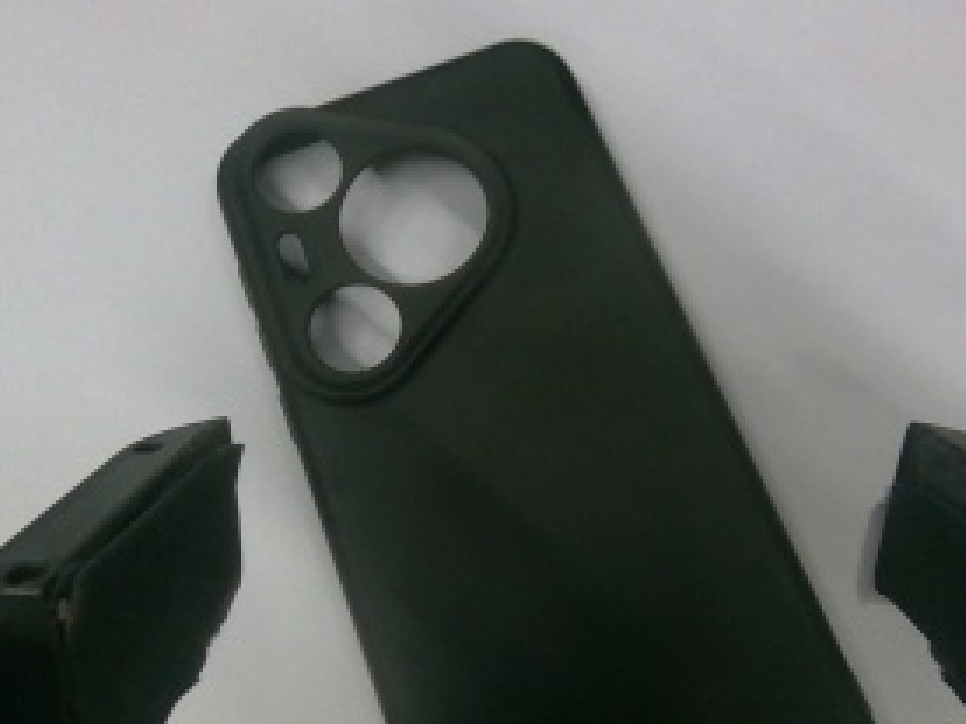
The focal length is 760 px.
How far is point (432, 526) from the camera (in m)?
0.134
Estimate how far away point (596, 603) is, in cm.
13.0
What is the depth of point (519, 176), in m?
0.148
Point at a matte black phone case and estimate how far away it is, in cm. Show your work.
Location: (621, 690)
Opposite edges: (336, 553), (732, 424)
Apparent size = √((732 − 336)² + (553 − 424)²) = 416 px
Actual size ≈ 7.4 cm
Depth = focal length × actual size / apparent size = 760 × 7.4 / 416 = 13.5 cm
